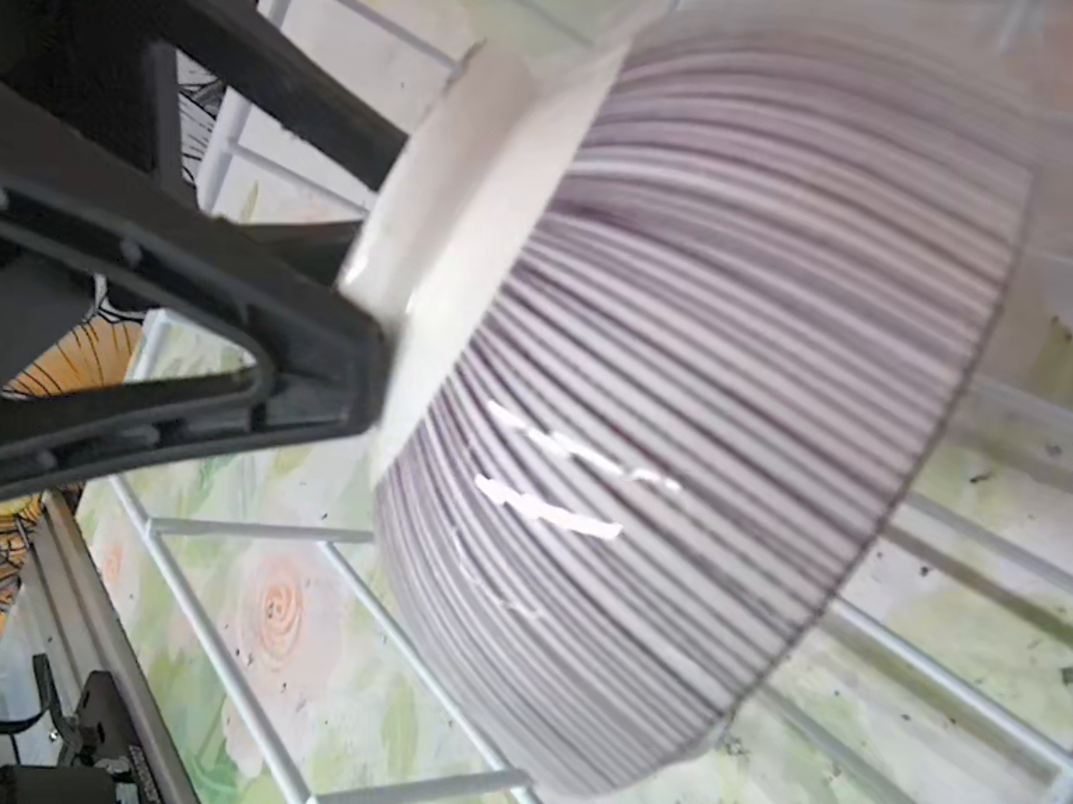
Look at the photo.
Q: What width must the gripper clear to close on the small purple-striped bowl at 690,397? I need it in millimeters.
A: 64
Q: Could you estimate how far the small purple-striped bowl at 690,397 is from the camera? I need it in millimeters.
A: 90
